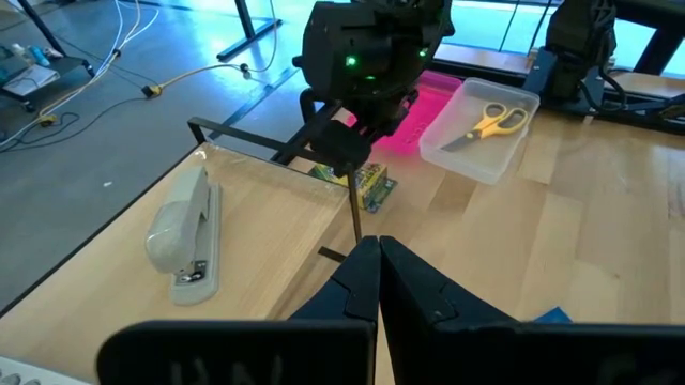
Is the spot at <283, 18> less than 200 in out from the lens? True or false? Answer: true
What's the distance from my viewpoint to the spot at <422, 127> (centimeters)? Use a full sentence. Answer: Relative to the camera, the spot at <422, 127> sits at a depth of 60.9 cm.
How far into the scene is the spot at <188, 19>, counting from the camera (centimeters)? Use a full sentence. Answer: From where the picture was taken, the spot at <188, 19> is about 341.1 cm away.
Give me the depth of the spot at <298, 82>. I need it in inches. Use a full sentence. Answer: Looking through the camera, the spot at <298, 82> is about 96.1 in away.
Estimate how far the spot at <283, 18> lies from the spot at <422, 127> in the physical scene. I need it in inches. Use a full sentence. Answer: As the crow flies, the spot at <422, 127> to the spot at <283, 18> is 122.1 in.
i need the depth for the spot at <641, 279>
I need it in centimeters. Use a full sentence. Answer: The spot at <641, 279> has a depth from the camera of 39.4 cm.
